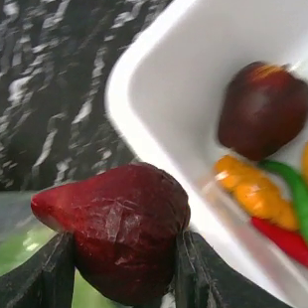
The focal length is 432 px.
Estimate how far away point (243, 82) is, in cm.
35.1
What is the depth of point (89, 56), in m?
0.534
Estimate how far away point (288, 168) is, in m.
0.370
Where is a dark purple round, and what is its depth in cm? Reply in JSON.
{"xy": [266, 109], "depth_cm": 34.3}
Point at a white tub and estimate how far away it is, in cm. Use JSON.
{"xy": [126, 107], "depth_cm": 30.9}
